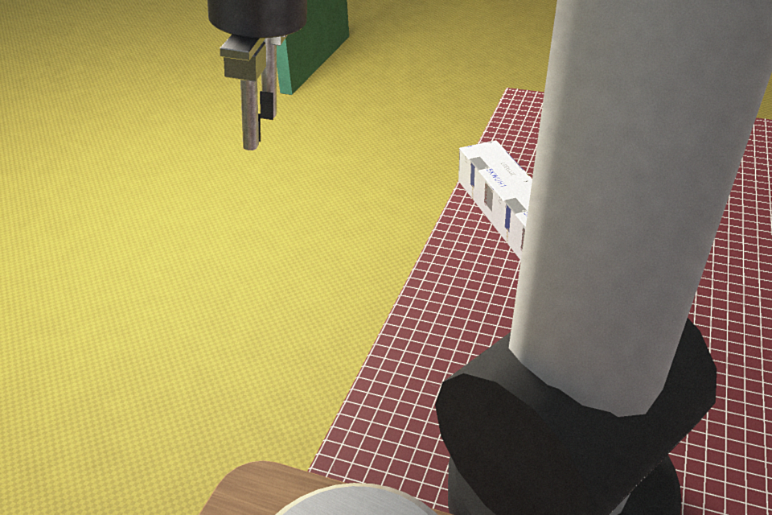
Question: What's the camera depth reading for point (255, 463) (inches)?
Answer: 15.5 in from the camera.

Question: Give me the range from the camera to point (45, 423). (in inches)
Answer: 69.3 in.

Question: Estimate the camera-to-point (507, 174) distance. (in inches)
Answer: 28.0 in from the camera.

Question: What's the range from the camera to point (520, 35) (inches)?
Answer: The depth is 136.0 in.

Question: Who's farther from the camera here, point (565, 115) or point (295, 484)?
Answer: Probably point (295, 484).

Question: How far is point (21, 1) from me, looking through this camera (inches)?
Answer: That's 159.5 in.

